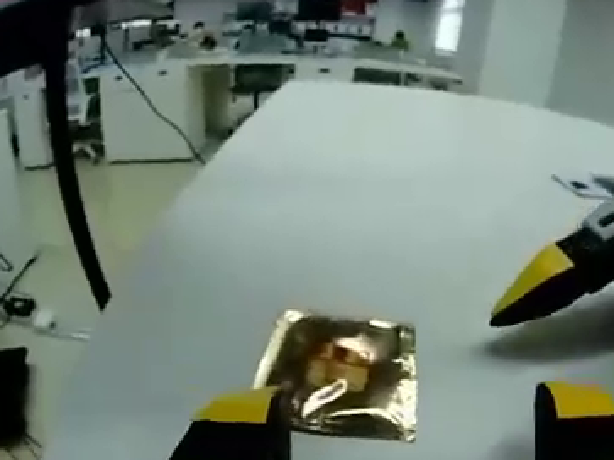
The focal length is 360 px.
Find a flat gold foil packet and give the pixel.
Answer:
[342, 374]

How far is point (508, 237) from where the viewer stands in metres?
0.236

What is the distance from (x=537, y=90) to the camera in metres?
2.425

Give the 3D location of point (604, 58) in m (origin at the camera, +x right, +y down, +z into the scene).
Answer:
(2.737, -1.729, 2.282)

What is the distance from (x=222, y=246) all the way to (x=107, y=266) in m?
1.584

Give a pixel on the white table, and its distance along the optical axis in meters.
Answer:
(372,188), 0.310 meters

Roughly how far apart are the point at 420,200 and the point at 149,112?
265.9 cm

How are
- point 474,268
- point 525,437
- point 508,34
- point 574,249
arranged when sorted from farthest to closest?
point 508,34
point 474,268
point 574,249
point 525,437

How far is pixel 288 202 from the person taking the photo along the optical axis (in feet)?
0.936

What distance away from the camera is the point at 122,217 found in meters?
1.920

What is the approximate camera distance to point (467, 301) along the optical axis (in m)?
0.178

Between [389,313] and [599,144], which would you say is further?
[599,144]

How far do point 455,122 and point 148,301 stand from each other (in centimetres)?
58.8

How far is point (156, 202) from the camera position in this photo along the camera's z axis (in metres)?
2.086

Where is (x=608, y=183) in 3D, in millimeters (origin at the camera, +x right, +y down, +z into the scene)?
(386, -63, 345)

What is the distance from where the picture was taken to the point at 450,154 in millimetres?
412

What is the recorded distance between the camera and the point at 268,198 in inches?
11.39

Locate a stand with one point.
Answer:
(58,122)

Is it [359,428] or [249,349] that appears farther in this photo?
[249,349]

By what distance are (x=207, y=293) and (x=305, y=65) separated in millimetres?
2456
